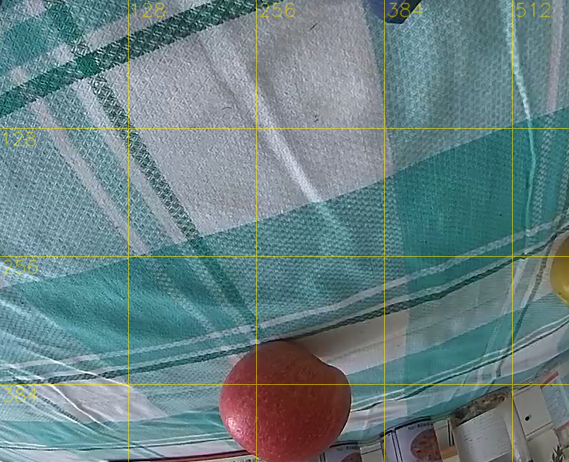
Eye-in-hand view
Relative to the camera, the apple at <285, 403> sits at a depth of 194 millimetres.
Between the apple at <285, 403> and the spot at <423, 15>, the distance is 167 millimetres.
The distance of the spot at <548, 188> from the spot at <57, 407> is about 345 millimetres.
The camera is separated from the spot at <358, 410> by 361 millimetres.
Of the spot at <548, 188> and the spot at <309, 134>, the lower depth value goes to the spot at <309, 134>.
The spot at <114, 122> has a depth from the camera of 120 millimetres.
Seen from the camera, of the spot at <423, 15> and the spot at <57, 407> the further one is the spot at <57, 407>.
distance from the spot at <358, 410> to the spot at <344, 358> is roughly 127 millimetres
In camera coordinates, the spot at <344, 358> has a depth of 266 millimetres.
